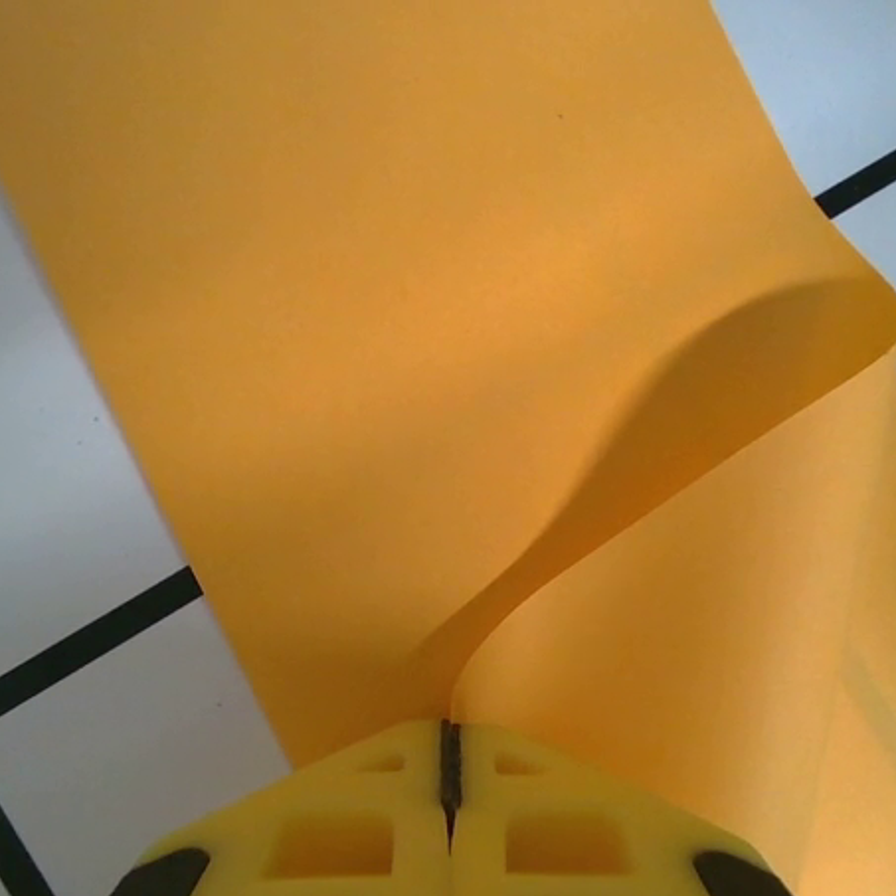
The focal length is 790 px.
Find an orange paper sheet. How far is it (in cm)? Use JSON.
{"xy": [493, 357], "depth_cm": 10.2}
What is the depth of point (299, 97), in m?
0.102
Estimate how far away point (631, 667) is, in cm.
9.9
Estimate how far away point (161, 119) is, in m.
0.099
